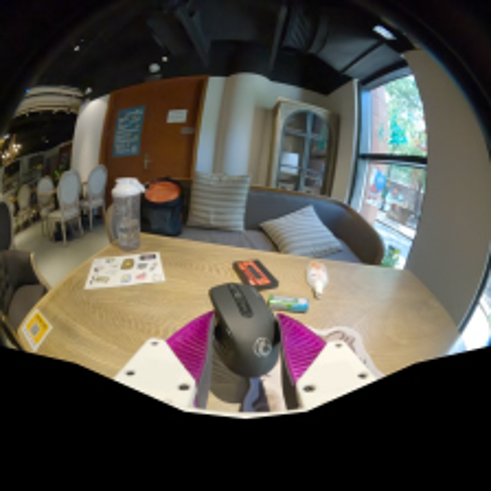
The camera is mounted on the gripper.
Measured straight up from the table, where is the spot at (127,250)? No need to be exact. 0cm
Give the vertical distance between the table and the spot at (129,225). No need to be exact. 8cm
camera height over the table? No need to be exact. 27cm
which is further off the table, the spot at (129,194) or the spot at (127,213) The spot at (129,194)
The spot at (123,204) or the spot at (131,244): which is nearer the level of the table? The spot at (131,244)
